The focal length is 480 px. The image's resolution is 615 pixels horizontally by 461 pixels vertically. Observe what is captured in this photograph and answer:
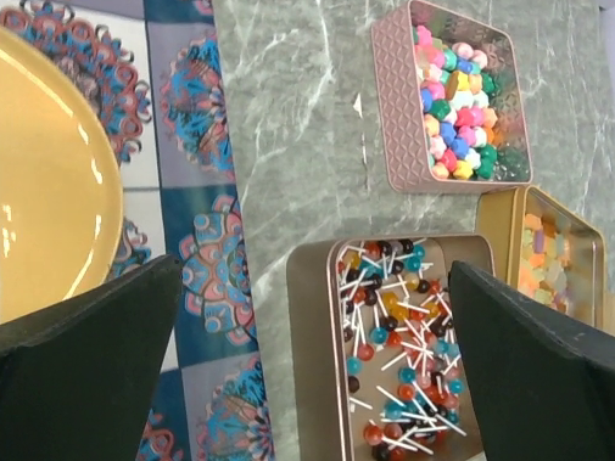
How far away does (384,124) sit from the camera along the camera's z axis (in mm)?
441

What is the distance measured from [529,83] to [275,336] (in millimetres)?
498

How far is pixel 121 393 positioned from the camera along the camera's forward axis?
11.2 cm

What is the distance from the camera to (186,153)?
0.33m

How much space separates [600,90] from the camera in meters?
0.76

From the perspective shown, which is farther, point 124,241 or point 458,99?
point 458,99

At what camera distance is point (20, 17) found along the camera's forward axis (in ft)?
0.92

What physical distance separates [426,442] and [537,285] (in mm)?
249

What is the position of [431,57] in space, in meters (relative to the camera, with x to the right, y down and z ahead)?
(0.127, -0.176, 0.472)

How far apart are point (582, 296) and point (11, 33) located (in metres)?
0.62

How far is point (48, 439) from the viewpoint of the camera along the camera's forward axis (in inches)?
3.33

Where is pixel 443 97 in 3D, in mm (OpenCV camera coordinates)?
(140, -136, 476)

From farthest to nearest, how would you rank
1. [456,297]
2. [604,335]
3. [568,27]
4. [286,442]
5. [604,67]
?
[604,67] → [568,27] → [286,442] → [456,297] → [604,335]

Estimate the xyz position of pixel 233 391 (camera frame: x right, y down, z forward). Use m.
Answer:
(-0.050, 0.108, 0.328)

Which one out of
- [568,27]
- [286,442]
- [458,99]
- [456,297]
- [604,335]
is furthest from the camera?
[568,27]

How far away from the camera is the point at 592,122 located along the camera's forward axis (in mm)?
719

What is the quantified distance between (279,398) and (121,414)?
0.25m

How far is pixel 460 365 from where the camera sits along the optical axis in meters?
0.46

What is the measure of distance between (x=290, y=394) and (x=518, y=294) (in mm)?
277

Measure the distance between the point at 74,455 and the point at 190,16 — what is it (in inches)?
12.25

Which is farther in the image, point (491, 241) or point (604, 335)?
point (491, 241)

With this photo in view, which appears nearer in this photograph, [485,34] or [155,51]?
[155,51]

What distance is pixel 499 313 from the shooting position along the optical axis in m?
0.10
